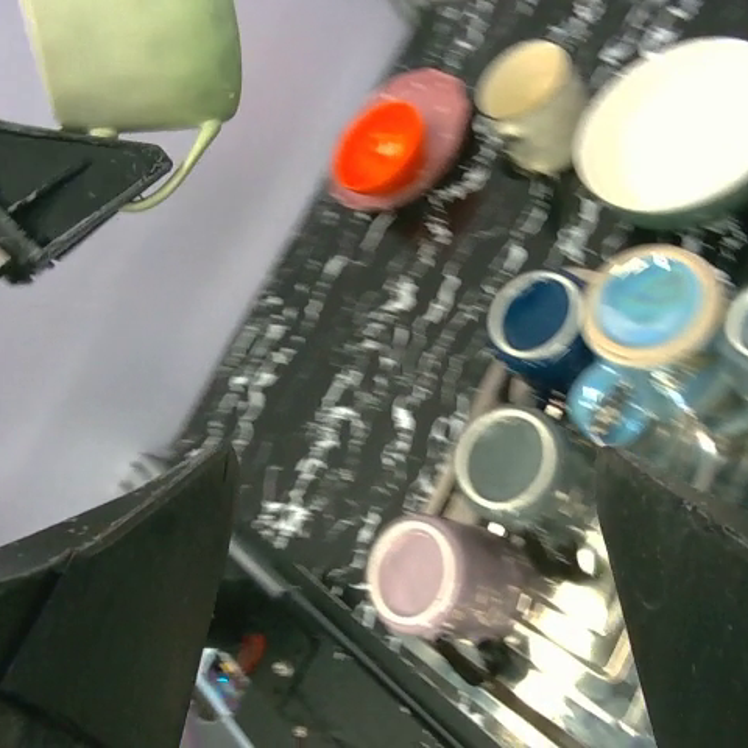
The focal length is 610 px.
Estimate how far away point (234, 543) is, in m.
0.653
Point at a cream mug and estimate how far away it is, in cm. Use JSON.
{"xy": [127, 66], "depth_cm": 27.3}
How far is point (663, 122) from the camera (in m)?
0.504
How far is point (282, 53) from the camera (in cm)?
75.7
